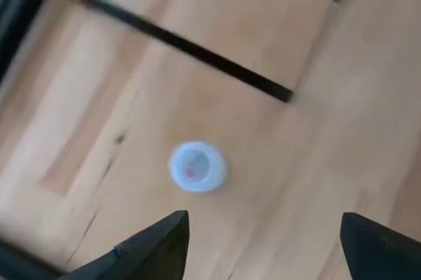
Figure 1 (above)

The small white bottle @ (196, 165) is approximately 2 inches in width.
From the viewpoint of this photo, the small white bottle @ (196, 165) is 10 inches away.
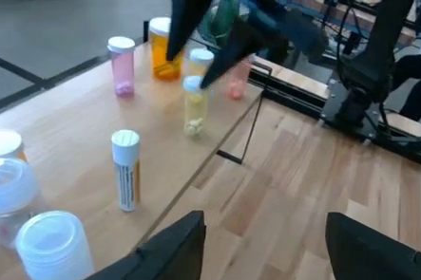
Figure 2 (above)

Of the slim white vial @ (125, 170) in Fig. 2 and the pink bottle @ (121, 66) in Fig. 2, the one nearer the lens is the slim white vial.
